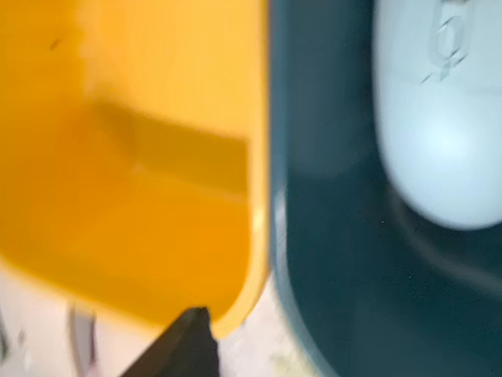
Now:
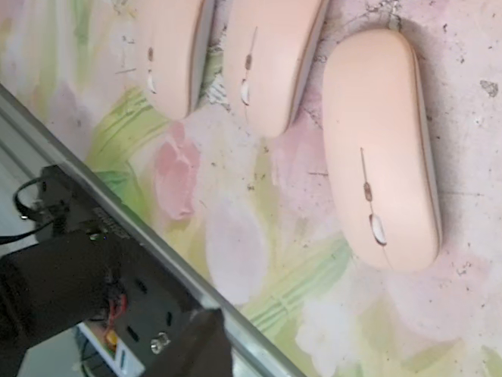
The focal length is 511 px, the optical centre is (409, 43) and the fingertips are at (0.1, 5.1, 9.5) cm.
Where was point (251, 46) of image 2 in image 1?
[21, 317]
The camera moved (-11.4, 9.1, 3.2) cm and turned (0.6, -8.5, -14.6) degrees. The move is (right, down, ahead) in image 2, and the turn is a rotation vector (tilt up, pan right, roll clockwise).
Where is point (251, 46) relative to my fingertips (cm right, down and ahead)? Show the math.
In image 1: (21, 317)
Lens distortion: small
Without the rotation = (21, 317) rotated by (-0.6, 8.5, 14.6) degrees = (78, 208)
Disparity in x = 78 − 251 = -173 px
Pixels from centre = 78 − 409 = -331 px
Depth = (focal length × move right − pixels from centre × move ahead) ÷ disparity = (511 × (-11.4) − (-331) × 3.2) ÷ (-173) = (-5825.4 − (-1059.2)) ÷ (-173) = -4766.2 ÷ (-173) = 27.6 cm
Right of the camera = (x − centre x) × depth ÷ focal length = (251 − 409) × 27.6 ÷ 511 = -8.5 cm
Down from the camera = (y − centre y) × depth ÷ focal length = (46 − 43) × 27.6 ÷ 511 = 0.2 cm
Offset = (right, down, depth) − fingertips = (-8.5, 0.2, 27.6) − (0.1, 5.1, 9.5) = (-8.6, -4.9, 18.1) cm
Is that point where the fingertips would close? no
